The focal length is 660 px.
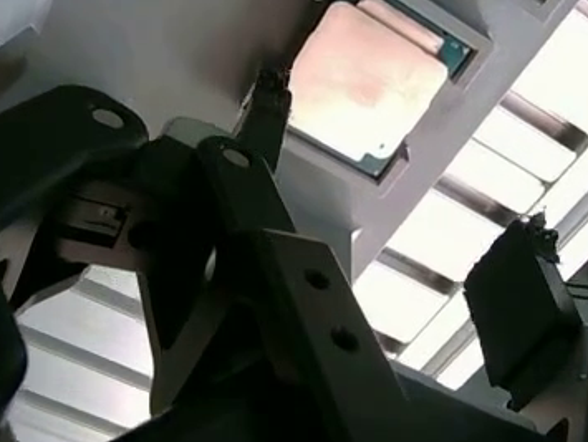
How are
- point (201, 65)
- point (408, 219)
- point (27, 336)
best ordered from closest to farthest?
point (201, 65) < point (408, 219) < point (27, 336)

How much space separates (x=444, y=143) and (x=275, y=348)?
0.521 ft

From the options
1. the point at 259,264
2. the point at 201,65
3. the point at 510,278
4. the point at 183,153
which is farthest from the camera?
the point at 201,65

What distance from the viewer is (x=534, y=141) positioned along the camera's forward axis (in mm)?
229

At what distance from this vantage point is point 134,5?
0.679ft

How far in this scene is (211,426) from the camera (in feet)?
0.23

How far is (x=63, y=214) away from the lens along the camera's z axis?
0.323ft

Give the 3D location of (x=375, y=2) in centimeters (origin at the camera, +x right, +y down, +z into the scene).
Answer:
(2.3, -6.3, 18.8)

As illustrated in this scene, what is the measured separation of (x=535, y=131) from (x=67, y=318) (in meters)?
0.21

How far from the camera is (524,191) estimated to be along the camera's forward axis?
24.0cm

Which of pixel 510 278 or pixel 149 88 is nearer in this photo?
pixel 510 278

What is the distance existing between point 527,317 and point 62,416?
26.3 cm

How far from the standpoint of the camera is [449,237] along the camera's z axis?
0.25m

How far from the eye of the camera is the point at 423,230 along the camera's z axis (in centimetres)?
25.2

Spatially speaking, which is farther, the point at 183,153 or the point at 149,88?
the point at 149,88

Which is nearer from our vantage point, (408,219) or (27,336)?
(408,219)

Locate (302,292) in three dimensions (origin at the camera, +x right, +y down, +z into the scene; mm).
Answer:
(1, 9, 83)

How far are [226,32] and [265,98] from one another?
0.08 meters

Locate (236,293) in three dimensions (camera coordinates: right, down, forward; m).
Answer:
(-0.008, 0.010, 0.092)

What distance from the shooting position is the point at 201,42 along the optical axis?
21.1 centimetres

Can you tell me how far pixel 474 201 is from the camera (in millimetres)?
246

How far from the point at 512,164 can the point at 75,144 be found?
177 millimetres

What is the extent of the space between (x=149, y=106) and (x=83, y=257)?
13.1cm
